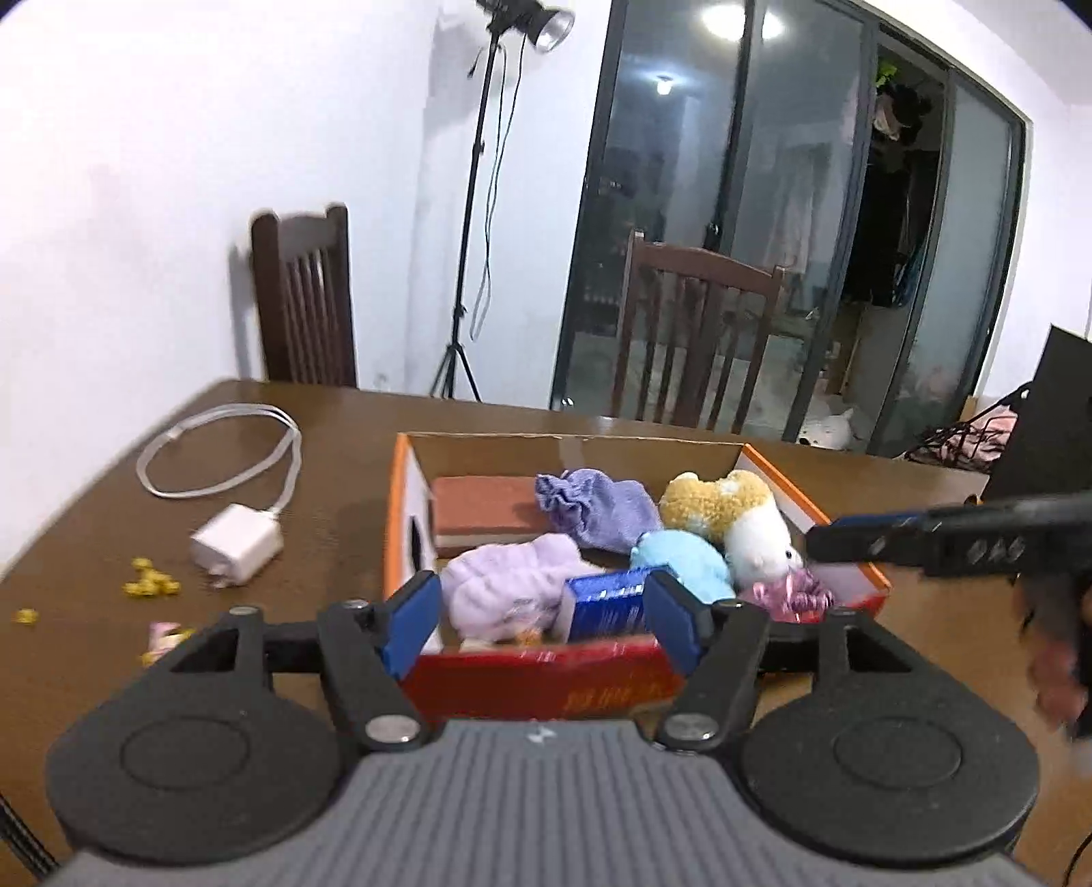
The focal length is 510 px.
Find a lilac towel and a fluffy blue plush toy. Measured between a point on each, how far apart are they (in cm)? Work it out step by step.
Lilac towel: pixel (600, 512), depth ≈ 38.8 cm
Fluffy blue plush toy: pixel (695, 561), depth ≈ 35.2 cm
Offset in the image plane ≈ 7.4 cm
Depth offset = 38.8 - 35.2 = 3.6 cm
Distance = √(offset in the image plane² + depth offset²) = √(7.4² + 3.6²) = 8.2 cm
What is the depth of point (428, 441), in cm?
40.3
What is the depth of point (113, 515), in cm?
33.2
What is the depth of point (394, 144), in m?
1.239
